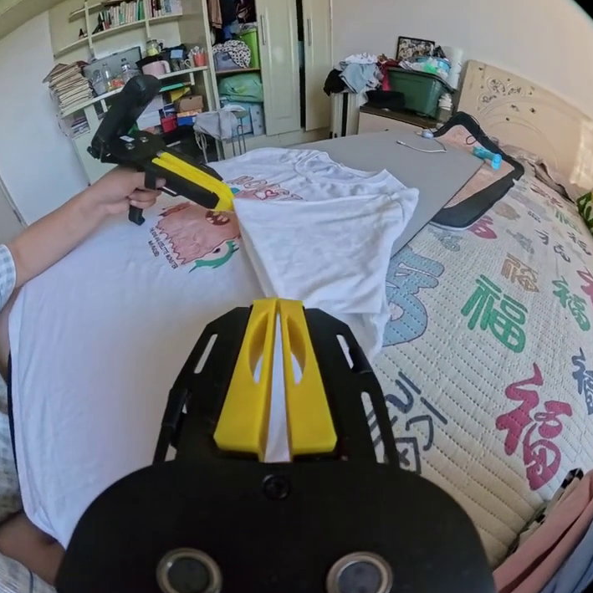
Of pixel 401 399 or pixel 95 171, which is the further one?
pixel 95 171

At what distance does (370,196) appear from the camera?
0.34m

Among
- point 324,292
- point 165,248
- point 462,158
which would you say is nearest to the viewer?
point 324,292

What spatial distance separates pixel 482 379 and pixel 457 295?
0.10 meters

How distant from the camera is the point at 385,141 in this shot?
66.9 cm

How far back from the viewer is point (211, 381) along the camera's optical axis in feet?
0.23

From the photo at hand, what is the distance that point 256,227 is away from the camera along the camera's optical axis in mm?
276

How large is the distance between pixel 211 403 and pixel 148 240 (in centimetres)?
30.3

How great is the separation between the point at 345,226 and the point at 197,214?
21.3 centimetres

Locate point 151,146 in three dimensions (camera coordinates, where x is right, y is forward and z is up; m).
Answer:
(-0.169, 0.216, 0.182)

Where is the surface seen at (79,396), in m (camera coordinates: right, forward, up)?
(-0.192, 0.141, -0.088)

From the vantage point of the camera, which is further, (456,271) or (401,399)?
(456,271)

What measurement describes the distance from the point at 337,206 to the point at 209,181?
17.8 centimetres

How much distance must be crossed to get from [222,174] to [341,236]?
311mm

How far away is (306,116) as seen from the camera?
192.7 centimetres

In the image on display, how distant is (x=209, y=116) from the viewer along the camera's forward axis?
1131 millimetres

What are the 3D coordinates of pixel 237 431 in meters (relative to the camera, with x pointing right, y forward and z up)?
(-0.016, 0.059, -0.038)

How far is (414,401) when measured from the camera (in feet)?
0.52

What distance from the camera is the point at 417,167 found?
19.66 inches

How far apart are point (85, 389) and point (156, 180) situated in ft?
0.77

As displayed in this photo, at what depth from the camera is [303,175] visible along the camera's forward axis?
407 millimetres

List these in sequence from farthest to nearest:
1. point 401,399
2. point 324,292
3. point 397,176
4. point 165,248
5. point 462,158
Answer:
point 462,158 → point 397,176 → point 165,248 → point 324,292 → point 401,399
